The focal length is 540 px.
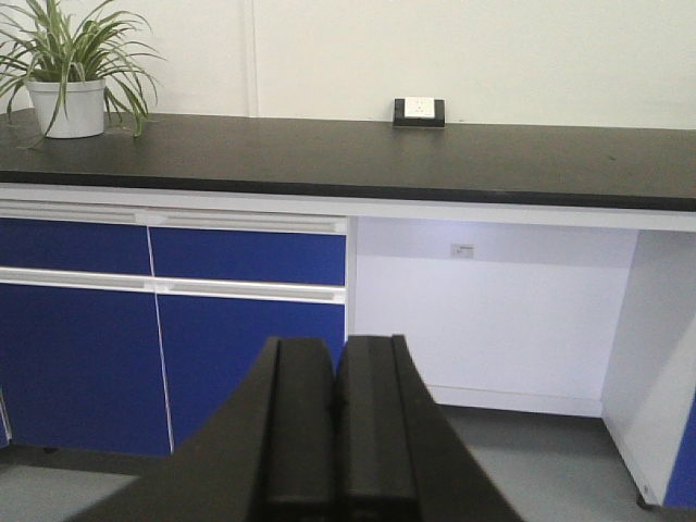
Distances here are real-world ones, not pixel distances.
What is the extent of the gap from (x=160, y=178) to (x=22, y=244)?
345 mm

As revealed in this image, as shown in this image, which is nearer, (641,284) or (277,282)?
(277,282)

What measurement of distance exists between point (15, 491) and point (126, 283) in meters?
0.59

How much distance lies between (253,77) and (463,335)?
37.34 inches

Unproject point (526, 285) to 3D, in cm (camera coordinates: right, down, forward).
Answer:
(48.2, 11.8, 136.1)

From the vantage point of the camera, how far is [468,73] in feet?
5.02

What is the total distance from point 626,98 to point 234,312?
1.23 metres

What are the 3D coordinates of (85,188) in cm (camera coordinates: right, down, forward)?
(-46.4, -9.3, 100.5)

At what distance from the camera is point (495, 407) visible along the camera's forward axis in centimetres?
149.9

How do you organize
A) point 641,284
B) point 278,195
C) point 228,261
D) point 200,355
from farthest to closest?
1. point 641,284
2. point 200,355
3. point 228,261
4. point 278,195

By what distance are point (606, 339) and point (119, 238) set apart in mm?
1189

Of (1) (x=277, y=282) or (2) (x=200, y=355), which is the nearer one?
(1) (x=277, y=282)

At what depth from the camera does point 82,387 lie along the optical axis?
118.3 cm

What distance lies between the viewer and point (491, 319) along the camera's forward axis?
140.8 centimetres

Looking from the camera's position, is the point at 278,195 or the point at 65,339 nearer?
the point at 278,195

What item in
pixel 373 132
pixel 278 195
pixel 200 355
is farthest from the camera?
pixel 373 132

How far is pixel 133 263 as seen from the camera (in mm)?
1068

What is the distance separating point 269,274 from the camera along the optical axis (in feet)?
3.44

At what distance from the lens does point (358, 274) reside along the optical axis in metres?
1.41

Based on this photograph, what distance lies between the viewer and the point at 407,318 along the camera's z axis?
1438 millimetres

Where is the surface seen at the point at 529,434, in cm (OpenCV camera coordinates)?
(52.2, 52.8, 146.3)

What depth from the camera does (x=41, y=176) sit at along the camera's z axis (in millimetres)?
997

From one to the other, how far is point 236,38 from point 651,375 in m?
1.36
